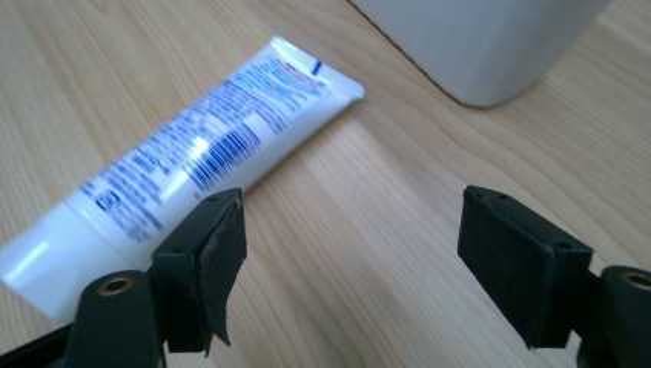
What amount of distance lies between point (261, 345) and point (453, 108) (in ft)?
0.48

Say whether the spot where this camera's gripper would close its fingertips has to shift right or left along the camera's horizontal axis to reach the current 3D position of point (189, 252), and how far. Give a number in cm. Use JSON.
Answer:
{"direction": "left", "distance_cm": 3.4}

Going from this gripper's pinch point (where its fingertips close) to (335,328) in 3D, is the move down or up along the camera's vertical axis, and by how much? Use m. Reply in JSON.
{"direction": "down", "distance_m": 0.050}

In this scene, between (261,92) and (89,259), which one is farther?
(261,92)

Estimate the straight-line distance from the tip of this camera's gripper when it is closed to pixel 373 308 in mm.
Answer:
49

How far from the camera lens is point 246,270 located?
0.450ft

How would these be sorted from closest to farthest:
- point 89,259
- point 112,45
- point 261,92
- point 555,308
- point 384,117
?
point 555,308 → point 89,259 → point 261,92 → point 384,117 → point 112,45

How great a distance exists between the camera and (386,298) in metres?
0.13

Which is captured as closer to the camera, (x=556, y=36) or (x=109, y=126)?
(x=556, y=36)

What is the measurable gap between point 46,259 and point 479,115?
0.20 m

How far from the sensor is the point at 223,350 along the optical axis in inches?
4.89

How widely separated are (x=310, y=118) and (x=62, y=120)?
129 mm

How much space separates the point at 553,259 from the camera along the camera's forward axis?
6.4 centimetres

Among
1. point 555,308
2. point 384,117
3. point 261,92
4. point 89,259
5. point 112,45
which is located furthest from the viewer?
point 112,45

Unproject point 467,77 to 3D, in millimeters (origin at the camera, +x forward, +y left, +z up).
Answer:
(161, -69, 51)

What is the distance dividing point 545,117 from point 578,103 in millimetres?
23

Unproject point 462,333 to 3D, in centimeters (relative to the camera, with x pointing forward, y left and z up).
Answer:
(13.1, -5.4, -5.9)

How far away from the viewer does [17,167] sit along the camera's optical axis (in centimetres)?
15.7

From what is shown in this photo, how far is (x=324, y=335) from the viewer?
12.7 centimetres

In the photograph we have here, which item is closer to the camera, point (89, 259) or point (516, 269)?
point (516, 269)

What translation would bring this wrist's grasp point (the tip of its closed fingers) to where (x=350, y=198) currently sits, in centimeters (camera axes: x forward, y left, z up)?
(4.1, -0.3, 0.0)

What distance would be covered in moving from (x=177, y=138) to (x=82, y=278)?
0.197ft

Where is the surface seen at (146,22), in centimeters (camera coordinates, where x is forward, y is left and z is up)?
(20.4, 11.0, 9.9)

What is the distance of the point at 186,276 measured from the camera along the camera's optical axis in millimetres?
62

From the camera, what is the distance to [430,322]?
132 millimetres

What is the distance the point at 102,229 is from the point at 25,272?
27 millimetres

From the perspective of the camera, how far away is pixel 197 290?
0.06m
